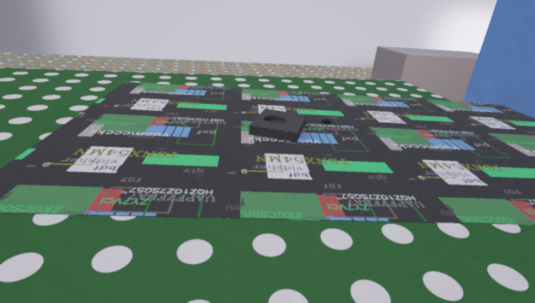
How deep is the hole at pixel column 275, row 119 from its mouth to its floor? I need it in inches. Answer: 0.2
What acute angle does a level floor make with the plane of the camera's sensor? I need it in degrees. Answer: 65
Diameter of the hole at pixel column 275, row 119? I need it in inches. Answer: 1.0
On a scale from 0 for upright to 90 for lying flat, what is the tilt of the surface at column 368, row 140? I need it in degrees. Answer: 90
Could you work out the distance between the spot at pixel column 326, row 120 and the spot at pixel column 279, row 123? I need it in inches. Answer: 2.4
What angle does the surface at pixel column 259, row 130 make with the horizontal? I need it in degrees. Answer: 90
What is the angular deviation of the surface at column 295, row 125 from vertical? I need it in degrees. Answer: 90
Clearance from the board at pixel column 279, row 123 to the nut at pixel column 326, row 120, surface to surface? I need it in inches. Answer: 0.8
